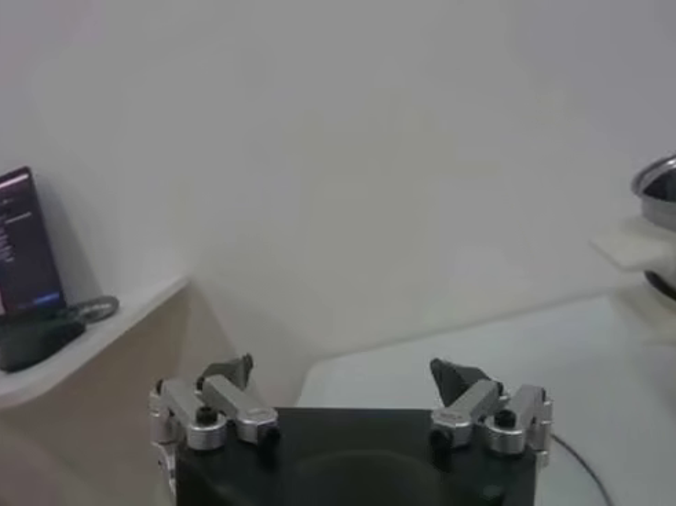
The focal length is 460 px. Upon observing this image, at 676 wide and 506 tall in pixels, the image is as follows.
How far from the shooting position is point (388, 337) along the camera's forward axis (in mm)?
718

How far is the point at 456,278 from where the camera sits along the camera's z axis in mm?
687

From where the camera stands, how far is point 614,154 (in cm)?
62.3

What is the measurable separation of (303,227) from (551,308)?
38.5cm

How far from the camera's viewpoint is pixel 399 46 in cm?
63.0

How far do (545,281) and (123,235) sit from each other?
0.676m

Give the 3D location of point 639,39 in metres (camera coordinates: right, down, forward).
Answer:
(0.382, -0.271, 0.588)

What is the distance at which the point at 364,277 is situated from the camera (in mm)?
707

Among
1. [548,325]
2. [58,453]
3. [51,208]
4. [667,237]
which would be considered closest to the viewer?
[667,237]

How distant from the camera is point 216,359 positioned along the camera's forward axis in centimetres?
77.8

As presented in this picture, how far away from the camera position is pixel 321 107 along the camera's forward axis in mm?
663

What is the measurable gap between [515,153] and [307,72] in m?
0.315

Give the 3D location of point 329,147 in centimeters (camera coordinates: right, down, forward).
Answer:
(-1.3, -15.5, 67.4)

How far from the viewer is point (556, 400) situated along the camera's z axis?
0.476 meters

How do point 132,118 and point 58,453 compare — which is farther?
point 58,453

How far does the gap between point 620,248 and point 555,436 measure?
206 mm

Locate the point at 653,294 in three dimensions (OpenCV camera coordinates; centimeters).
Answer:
(23.8, 3.2, 34.8)

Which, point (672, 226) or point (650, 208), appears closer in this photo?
point (672, 226)

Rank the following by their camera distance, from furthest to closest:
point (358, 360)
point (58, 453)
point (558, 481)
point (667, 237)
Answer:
point (58, 453)
point (358, 360)
point (558, 481)
point (667, 237)

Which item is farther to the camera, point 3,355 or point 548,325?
point 548,325

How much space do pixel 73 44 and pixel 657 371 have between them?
90.1 centimetres

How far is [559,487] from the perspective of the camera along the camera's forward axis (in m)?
0.373

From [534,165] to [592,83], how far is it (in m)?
0.124
